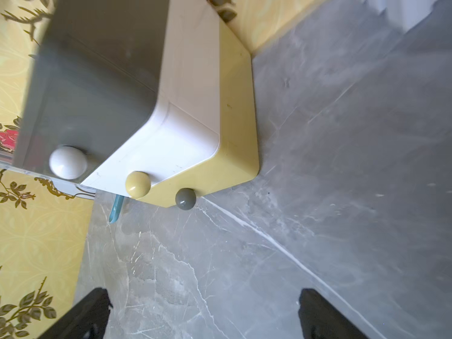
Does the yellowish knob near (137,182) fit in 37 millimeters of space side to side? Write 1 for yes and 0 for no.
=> 1
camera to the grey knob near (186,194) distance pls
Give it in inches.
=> It's 10.6 inches away.
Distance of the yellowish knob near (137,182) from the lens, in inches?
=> Roughly 8.7 inches from the viewpoint.
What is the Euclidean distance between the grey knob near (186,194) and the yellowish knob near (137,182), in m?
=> 0.071 meters or so.
